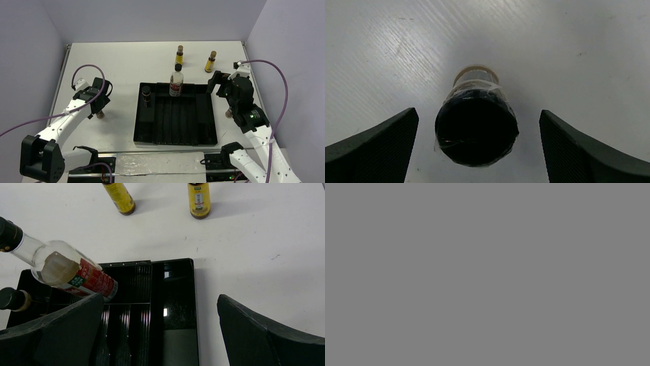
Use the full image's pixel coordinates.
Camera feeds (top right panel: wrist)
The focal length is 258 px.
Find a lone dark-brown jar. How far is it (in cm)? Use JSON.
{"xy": [475, 135], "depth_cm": 12.1}
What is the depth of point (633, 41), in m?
0.217
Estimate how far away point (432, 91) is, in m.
0.222
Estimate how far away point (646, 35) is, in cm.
21.6
